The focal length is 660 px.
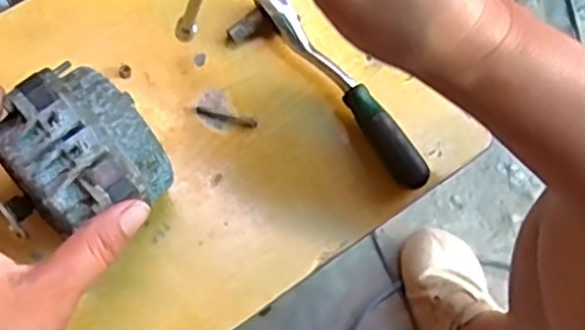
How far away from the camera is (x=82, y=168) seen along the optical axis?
0.293 meters

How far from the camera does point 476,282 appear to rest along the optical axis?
0.811m

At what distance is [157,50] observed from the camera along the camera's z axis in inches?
15.97

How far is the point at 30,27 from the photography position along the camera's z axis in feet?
1.299

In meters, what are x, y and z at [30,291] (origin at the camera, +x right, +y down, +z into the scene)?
(-0.108, 0.052, 0.267)

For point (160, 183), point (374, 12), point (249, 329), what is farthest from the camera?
point (249, 329)

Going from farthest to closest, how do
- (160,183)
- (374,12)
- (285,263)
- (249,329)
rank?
(249,329) → (285,263) → (160,183) → (374,12)

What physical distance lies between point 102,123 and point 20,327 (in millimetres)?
100

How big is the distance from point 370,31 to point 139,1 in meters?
0.210

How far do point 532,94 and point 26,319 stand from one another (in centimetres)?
22.0

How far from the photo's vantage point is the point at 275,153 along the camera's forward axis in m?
0.403

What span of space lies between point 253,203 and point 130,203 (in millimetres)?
107

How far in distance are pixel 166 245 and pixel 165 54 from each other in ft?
0.386

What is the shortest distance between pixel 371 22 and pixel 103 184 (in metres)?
0.139

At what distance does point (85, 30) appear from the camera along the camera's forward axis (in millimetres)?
404

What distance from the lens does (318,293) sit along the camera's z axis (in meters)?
0.819

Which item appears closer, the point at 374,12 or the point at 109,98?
the point at 374,12

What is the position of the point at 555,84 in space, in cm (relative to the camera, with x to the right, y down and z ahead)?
(10.2, -3.1, 27.0)

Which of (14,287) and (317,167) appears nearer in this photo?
(14,287)

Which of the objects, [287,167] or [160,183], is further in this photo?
[287,167]

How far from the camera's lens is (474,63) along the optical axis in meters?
0.267

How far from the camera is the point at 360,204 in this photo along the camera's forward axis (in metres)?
0.403

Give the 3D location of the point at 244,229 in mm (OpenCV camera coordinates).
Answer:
(-29, 38, 389)
